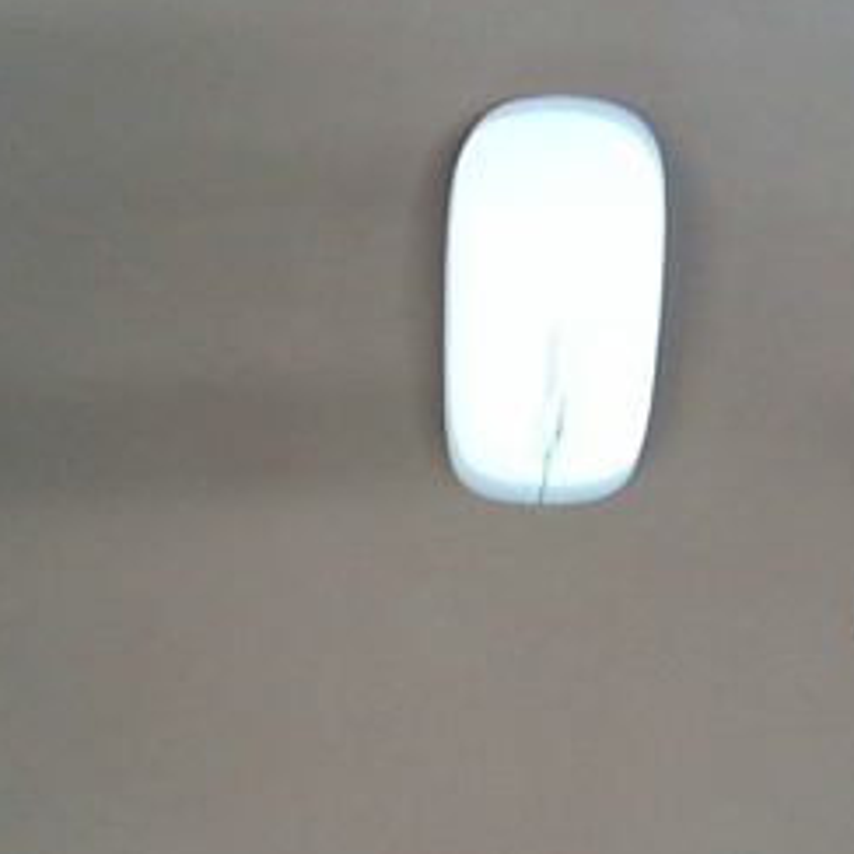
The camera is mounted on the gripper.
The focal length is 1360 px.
1. Looking at this picture, how long is the mouse located at [558, 299]? Report lengths in m. No need to be exact. Reply in plain English.
I'd say 0.12 meters.
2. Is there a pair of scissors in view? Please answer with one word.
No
3. Along the viewing direction, how far away is the mouse located at [558, 299]? Report lengths in m. No need to be exact. Reply in plain English.
0.37 meters, roughly.
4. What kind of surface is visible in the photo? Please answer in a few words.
A plain greyish-brown surface.
5. Please work out how wide the mouse located at [558, 299] is. Report lengths in m. No need to be exact. Reply in plain English.
I'd say 0.06 meters.
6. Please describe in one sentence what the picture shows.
The picture shows a white computer mouse lying on a plain greyish-brown surface, viewed from above.
